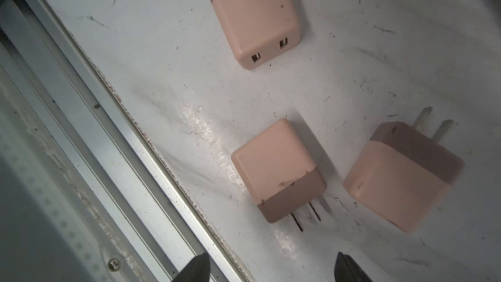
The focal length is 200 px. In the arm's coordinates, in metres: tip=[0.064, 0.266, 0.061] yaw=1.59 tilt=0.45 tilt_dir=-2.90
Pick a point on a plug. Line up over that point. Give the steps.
Plug: at (253, 4)
Where the gripper would land: (281, 229)
Error right in the image ≈ -0.014 m
Error up in the image ≈ 0.124 m
Image right, in the arm's axes = (cos(yaw), sin(yaw)) = (cos(1.59), sin(1.59)) = (-0.019, 1.000)
Image up, in the arm's axes = (-sin(yaw), cos(yaw)) = (-1.000, -0.019)
Move = error right · image right + error up · image up = -0.014 · (-0.019, 1.000) + 0.124 · (-1.000, -0.019) = (-0.124, -0.016) m
Target = tip + move = (0.064, 0.266) + (-0.124, -0.016) = (-0.060, 0.250) m
Length of the move = √((-0.124)² + (-0.016)²) = 0.125 m
Lined up to begin with (within 0.02 m)? 0.125 ≥ 0.02, so no
